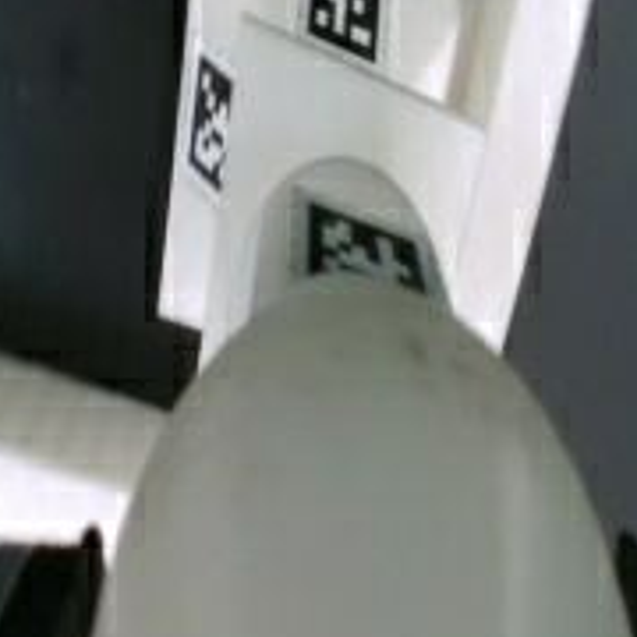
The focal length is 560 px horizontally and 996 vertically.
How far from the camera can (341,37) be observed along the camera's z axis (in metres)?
0.16

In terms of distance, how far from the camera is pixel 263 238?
9.9cm

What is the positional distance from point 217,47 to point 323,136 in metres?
0.06

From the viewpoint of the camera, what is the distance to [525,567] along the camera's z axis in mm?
51

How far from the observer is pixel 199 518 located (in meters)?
0.05

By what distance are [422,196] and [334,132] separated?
0.073ft

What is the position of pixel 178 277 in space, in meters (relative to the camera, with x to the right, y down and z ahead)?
(-0.045, -0.007, 0.181)

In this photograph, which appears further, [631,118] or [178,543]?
[631,118]

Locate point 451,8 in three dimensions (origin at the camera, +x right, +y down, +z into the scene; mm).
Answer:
(40, -52, 166)

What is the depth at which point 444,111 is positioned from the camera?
123 mm

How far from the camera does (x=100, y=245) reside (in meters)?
0.19

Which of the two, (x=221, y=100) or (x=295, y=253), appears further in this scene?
(x=221, y=100)

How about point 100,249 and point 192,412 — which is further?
point 100,249

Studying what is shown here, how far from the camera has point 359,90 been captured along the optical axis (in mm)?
120

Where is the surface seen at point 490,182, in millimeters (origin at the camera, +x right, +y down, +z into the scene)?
(50, -22, 162)

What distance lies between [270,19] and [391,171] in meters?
0.06

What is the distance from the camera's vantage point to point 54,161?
180 mm

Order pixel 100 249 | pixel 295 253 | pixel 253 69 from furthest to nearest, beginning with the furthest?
1. pixel 100 249
2. pixel 253 69
3. pixel 295 253

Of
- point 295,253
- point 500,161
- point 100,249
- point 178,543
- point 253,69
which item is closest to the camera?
point 178,543

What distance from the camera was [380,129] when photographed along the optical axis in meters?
0.12

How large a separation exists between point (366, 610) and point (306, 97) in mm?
84

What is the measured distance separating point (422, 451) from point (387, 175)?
7.8 centimetres

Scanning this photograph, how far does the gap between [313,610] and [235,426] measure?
0.01 m
